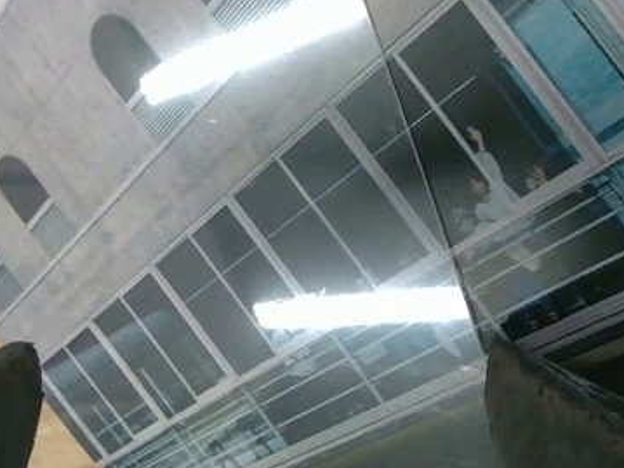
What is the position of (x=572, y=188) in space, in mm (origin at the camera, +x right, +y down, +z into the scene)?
(45, -8, 133)

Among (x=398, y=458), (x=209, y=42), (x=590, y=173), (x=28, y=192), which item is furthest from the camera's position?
(x=28, y=192)

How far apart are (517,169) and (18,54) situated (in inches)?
5.01

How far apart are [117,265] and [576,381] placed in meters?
0.126

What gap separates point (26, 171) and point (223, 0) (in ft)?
0.281

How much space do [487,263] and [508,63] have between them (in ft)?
0.127

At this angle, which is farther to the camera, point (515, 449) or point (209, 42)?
point (209, 42)

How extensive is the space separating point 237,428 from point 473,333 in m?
0.079

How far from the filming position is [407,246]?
15.4 centimetres

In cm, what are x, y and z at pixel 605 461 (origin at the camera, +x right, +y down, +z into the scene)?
(3.7, 2.9, 9.7)

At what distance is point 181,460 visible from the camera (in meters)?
0.223

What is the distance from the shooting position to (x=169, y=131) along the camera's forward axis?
17.3 cm

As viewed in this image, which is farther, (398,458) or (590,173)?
(398,458)

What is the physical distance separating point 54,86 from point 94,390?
9.6 cm

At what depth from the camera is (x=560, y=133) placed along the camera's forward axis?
130 mm

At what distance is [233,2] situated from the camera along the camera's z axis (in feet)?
0.496

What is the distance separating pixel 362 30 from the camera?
0.460 ft

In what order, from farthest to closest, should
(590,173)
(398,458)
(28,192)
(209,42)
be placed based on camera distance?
(28,192), (398,458), (209,42), (590,173)

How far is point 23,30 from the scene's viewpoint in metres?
0.184

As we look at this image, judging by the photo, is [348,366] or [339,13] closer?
[339,13]

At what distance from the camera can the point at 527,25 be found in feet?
0.412

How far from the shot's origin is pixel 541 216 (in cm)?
13.8

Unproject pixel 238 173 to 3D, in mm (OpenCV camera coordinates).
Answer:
(-17, -14, 168)
